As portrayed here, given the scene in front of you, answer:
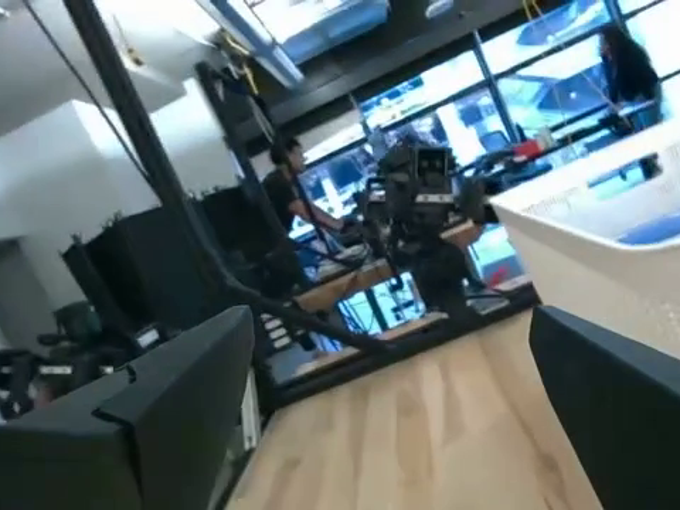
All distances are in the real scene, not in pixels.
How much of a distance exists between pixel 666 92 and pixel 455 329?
355.3 cm

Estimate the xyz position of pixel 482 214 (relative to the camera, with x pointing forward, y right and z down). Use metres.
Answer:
(0.609, 0.191, -0.054)

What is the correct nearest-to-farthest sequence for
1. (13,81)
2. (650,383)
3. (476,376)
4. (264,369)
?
1. (650,383)
2. (476,376)
3. (264,369)
4. (13,81)

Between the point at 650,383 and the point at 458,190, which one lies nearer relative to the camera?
the point at 650,383

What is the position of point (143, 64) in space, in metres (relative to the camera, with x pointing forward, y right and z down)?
(3.064, -1.281, -1.249)

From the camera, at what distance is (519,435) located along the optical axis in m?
0.45

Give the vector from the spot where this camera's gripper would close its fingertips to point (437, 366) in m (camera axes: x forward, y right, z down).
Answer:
(0.569, 0.129, 0.146)

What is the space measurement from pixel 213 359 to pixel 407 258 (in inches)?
26.04

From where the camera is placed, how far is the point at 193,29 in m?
3.25

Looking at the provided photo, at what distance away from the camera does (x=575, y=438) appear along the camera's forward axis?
8.8 cm

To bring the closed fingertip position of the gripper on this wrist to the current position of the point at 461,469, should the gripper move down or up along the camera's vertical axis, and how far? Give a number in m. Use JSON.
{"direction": "down", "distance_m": 0.190}

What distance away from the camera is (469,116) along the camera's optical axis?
11.922ft

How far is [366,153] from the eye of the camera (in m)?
3.81

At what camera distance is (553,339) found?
0.10m

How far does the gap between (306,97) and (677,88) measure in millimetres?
2824

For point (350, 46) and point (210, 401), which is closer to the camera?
point (210, 401)

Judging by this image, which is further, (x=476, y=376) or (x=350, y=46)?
(x=350, y=46)

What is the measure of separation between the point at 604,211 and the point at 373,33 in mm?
3743

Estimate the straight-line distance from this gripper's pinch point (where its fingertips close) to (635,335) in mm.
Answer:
187

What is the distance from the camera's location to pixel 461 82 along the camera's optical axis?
11.926 ft

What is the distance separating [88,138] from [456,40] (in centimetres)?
277.5

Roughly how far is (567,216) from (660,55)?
3725 millimetres

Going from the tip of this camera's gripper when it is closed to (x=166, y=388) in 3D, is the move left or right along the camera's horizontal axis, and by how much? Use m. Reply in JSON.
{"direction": "left", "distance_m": 0.041}

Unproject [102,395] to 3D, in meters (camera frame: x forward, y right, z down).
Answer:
(0.066, -0.033, 0.020)

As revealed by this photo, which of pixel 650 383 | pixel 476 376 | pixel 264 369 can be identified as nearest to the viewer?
pixel 650 383

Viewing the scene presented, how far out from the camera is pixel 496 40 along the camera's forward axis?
3530 millimetres

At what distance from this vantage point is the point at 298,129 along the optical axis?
154.69 inches
